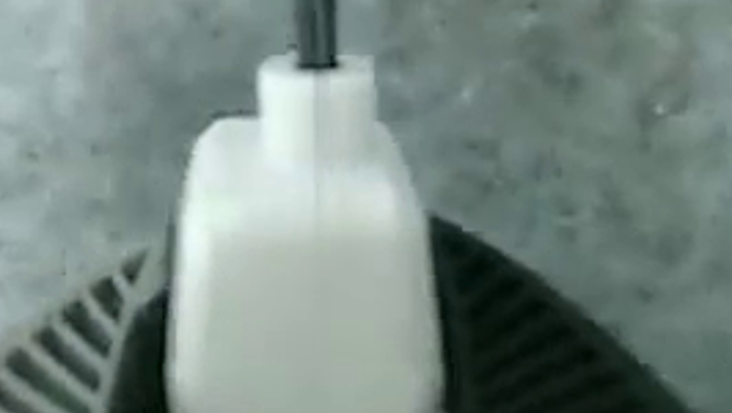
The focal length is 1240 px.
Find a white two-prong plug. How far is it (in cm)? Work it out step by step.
Position in the image: (295, 177)
Edges: (166, 385), (441, 385)
Size in the image = 441 - 166 = 275 px
Actual size ~ 2.3 cm
Depth = focal length * actual size / size in the image = 1240 * 2.3 / 275 = 10.4 cm
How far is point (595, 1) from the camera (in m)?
0.136
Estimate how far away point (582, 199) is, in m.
0.135
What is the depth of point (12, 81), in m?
0.168
